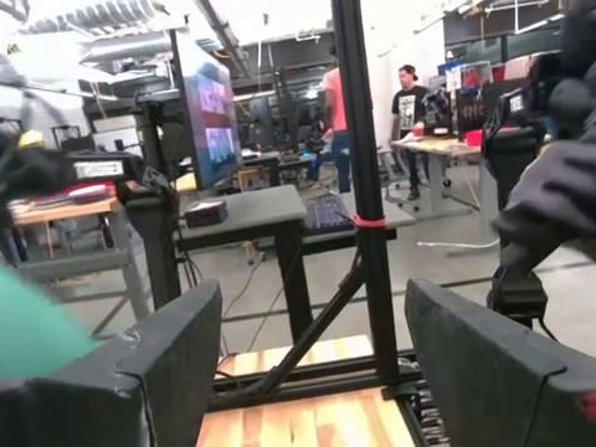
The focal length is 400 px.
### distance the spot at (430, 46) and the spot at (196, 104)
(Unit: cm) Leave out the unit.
478

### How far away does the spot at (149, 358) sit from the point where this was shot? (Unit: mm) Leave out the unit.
62

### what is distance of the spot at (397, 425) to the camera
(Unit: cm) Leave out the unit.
64

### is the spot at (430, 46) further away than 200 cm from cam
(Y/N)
Y

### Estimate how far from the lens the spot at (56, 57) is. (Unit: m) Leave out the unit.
4.87

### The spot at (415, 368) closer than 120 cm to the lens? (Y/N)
Y

